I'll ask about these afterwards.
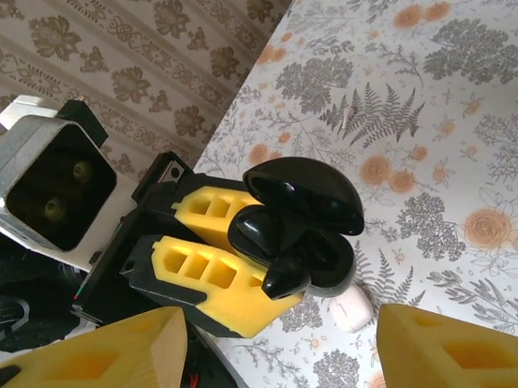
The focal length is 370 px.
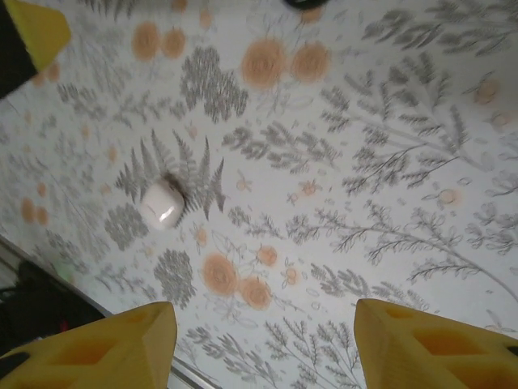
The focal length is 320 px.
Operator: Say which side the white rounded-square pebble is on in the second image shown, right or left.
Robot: left
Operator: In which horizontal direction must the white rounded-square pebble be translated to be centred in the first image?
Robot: left
